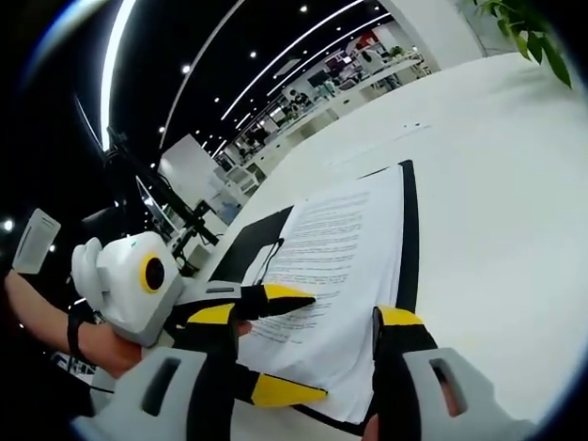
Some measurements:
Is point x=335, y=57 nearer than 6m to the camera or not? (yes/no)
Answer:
Yes
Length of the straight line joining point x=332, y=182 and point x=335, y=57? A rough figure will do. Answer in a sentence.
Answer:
The straight-line distance between point x=332, y=182 and point x=335, y=57 is 5.07m.
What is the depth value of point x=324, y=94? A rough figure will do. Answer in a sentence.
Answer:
From where the picture was taken, point x=324, y=94 is about 4.47m away.
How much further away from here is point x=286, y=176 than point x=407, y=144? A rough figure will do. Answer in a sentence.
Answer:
From the viewpoint, point x=286, y=176 is farther than point x=407, y=144 by approximately 0.42m.
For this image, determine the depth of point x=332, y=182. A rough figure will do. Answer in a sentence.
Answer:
The camera is separated from point x=332, y=182 by 0.38m.
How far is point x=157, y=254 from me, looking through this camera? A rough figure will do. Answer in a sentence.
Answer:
Point x=157, y=254 is at a depth of 0.11m.
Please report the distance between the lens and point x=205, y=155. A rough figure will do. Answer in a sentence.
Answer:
Judging by eye, point x=205, y=155 is 4.49m from the camera.
